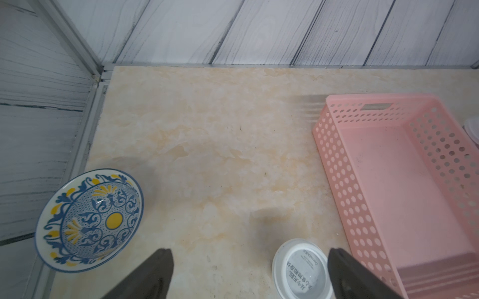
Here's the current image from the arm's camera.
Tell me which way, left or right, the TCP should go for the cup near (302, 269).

Looks like right.

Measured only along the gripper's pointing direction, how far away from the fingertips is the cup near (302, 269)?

Approximately 2.4 inches.

